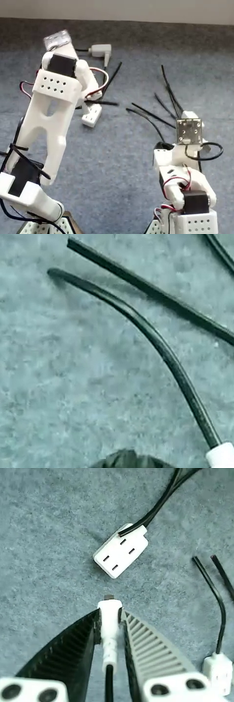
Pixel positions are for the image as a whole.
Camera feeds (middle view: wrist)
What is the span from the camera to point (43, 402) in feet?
0.699

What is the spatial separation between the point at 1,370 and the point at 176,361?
3.24 inches

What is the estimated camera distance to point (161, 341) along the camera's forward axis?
207 mm

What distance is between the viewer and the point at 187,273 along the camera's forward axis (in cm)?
23.4

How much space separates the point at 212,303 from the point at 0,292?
4.18 inches

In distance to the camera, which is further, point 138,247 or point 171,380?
point 138,247

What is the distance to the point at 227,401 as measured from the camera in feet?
0.663

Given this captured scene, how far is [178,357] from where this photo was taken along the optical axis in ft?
0.704

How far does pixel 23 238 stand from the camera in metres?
0.255

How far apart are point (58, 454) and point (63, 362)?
0.043 meters

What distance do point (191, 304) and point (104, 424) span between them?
73mm

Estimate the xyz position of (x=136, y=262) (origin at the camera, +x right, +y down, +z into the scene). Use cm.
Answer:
(1.0, -4.5, 24.0)

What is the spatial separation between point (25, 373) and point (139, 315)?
60mm

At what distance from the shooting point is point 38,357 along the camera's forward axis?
22.3 cm

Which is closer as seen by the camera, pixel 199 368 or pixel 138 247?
pixel 199 368

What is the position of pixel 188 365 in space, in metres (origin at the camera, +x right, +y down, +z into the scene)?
(0.033, 0.007, 0.212)

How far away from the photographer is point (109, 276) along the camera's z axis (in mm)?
239

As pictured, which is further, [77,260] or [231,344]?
[77,260]

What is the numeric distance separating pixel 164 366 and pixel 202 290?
0.046m

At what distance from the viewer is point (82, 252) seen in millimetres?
237

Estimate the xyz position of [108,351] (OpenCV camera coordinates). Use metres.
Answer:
(-0.004, 0.000, 0.220)
